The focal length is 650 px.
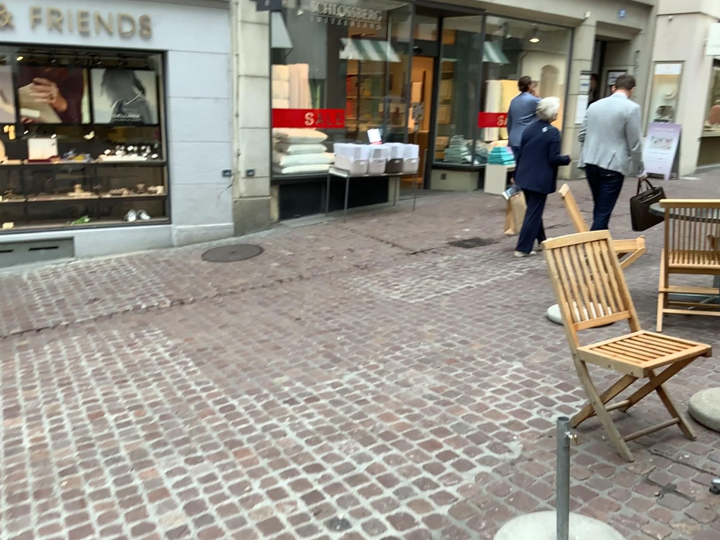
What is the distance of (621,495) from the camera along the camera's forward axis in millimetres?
2515

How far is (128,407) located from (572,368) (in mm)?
2544

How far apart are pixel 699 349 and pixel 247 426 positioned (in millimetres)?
2147

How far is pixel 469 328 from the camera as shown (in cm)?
459

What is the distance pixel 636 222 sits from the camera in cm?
447

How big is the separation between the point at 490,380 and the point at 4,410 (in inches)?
109

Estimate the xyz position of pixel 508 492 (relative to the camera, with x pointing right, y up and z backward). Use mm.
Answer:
(589, -883, -2587)

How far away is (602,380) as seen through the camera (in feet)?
11.7

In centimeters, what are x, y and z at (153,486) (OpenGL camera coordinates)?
(-89, -93, -277)

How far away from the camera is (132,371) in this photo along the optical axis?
416 cm

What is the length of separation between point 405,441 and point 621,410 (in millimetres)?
1041

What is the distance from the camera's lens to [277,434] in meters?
3.18

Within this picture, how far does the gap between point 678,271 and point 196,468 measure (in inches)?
131

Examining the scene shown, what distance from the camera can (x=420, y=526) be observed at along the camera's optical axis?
241 cm

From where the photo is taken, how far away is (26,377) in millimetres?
4139

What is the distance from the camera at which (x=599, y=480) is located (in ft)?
8.60

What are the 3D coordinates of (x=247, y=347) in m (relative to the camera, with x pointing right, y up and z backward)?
(-0.78, -0.54, -4.49)

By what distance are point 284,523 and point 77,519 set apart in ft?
2.78
